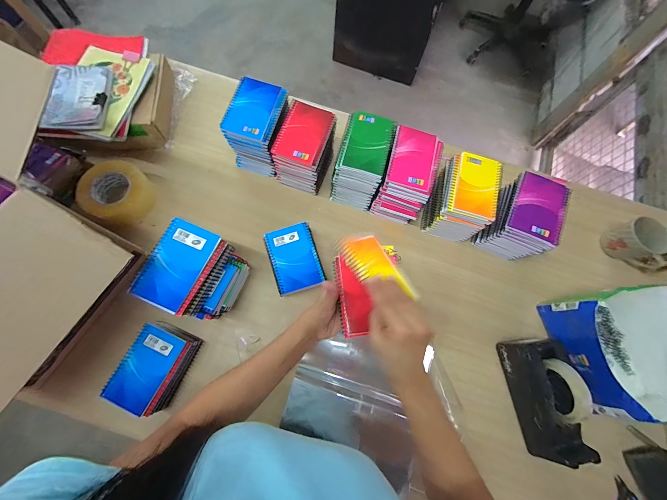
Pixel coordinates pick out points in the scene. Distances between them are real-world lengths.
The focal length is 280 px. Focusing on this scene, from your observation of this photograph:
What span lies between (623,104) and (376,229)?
1.743 meters

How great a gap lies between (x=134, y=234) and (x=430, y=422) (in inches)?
26.95

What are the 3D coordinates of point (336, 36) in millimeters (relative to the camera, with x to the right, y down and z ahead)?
(27, -1610, 2130)

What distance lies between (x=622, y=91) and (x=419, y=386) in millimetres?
2090

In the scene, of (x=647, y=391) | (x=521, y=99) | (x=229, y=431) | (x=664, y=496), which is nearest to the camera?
(x=229, y=431)

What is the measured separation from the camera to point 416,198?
56.6cm

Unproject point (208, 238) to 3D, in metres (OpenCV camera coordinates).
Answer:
(-0.201, -0.018, 0.456)

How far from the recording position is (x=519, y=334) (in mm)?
633

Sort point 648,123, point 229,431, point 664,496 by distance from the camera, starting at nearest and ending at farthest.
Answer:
point 229,431 < point 664,496 < point 648,123

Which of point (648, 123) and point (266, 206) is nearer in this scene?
point (266, 206)

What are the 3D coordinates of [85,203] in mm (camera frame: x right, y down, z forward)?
(-517, -98, 591)

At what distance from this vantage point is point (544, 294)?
0.661 metres

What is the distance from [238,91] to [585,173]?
1893 mm

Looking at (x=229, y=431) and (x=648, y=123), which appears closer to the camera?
(x=229, y=431)

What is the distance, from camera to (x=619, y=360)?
24.47 inches

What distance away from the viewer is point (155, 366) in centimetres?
50.5

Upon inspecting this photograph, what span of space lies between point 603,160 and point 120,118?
2053 millimetres

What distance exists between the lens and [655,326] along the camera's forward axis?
1.999 ft

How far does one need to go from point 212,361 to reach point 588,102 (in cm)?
245.2

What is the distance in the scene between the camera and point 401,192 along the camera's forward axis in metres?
0.566

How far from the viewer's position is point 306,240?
23.03 inches

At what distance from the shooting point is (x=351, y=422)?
1.916 feet

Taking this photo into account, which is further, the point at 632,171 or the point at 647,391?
the point at 632,171
